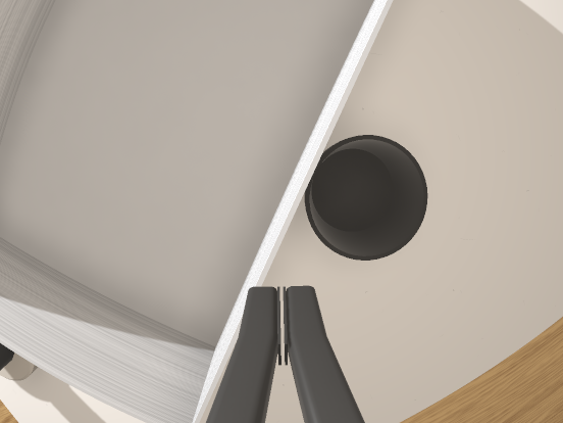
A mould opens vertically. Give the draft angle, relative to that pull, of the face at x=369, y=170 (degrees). 90
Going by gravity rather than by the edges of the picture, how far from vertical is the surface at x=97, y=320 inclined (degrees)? 0
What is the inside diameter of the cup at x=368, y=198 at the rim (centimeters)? 7.7
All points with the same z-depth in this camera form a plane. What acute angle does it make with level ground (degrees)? 9
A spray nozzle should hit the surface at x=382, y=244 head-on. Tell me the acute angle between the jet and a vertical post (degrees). 87
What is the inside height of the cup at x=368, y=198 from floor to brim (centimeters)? 5.5
